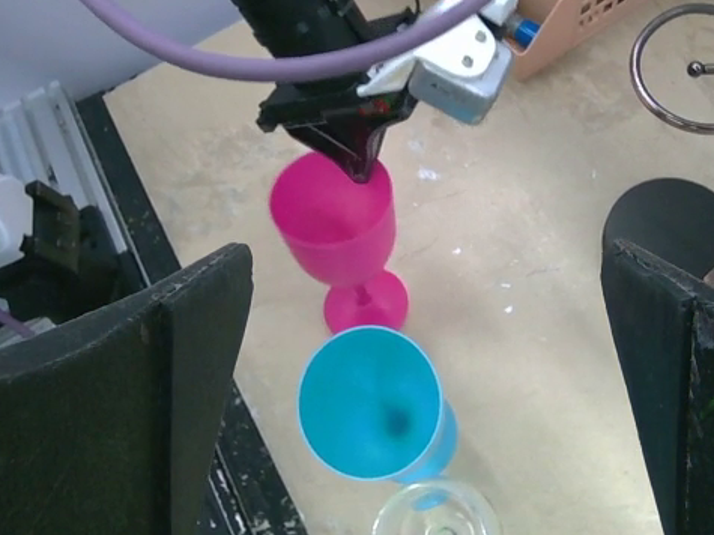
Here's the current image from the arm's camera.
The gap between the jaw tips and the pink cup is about 29.7 cm.
